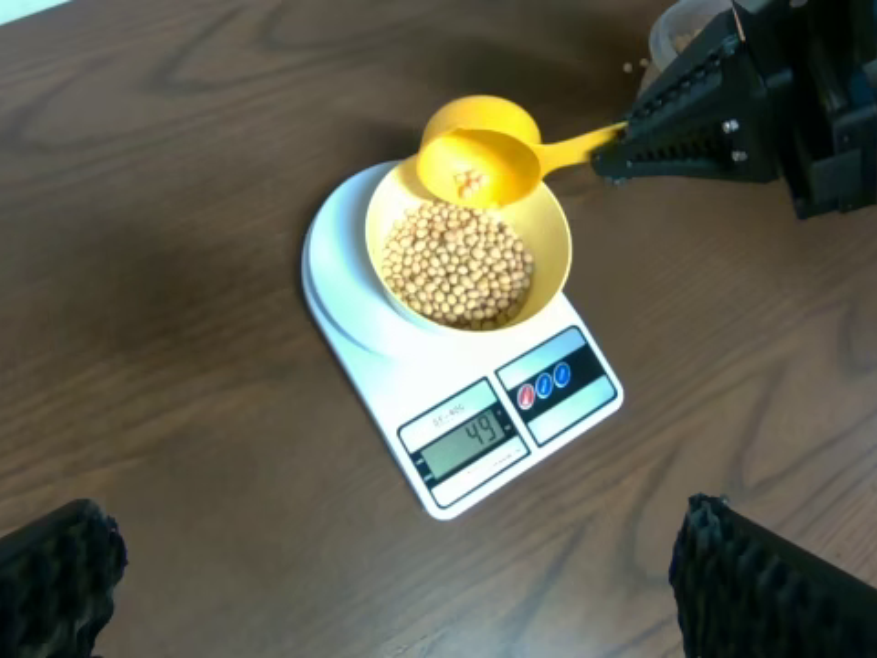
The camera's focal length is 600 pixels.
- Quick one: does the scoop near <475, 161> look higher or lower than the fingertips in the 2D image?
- In the 2D image, the scoop near <475, 161> appears higher than the fingertips.
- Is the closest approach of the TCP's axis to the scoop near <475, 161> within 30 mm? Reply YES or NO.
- NO.
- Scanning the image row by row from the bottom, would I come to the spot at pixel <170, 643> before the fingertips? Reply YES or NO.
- YES.
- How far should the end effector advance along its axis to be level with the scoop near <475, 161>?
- About 251 mm along the axis.
